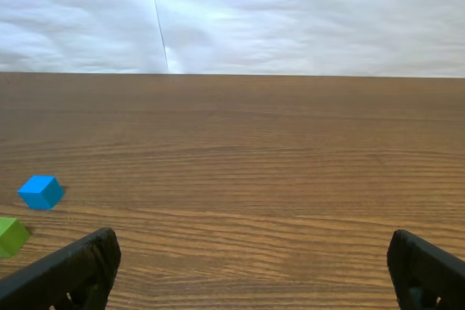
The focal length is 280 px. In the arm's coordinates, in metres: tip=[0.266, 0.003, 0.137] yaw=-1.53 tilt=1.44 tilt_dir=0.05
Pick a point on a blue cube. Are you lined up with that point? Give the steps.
Blue cube: pixel (41, 190)
Spot straight below the gripper: below the picture
Offset right in the picture ≈ -0.232 m
Offset up in the picture ≈ 0.155 m
Picture right, in the arm's axes = (cos(yaw), sin(yaw)) = (cos(-1.53), sin(-1.53)) = (0.041, -0.999)
Picture up, in the arm's axes = (-sin(yaw), cos(yaw)) = (0.999, 0.041)
Move = offset right × picture right + offset up × picture up = -0.232 × (0.041, -0.999) + 0.155 × (0.999, 0.041) = (0.145, 0.238) m
New position = tip + move = (0.266, 0.003) + (0.145, 0.238) = (0.411, 0.241) m
Length of the move = √(0.145² + 0.238²) = 0.279 m
Lined up (within 0.02 m)? 0.279 ≥ 0.02, so no
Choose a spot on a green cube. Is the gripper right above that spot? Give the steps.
Green cube: pixel (3, 235)
Spot straight below the gripper: below the picture
Offset right in the picture ≈ -0.228 m
Offset up in the picture ≈ 0.095 m
Picture right, in the arm's axes = (cos(yaw), sin(yaw)) = (cos(-1.53), sin(-1.53)) = (0.041, -0.999)
Picture up, in the arm's axes = (-sin(yaw), cos(yaw)) = (0.999, 0.041)
Move = offset right × picture right + offset up × picture up = -0.228 × (0.041, -0.999) + 0.095 × (0.999, 0.041) = (0.086, 0.232) m
New position = tip + move = (0.266, 0.003) + (0.086, 0.232) = (0.352, 0.235) m
Length of the move = √(0.086² + 0.232²) = 0.247 m
Lined up (within 0.02 m)? 0.247 ≥ 0.02, so no
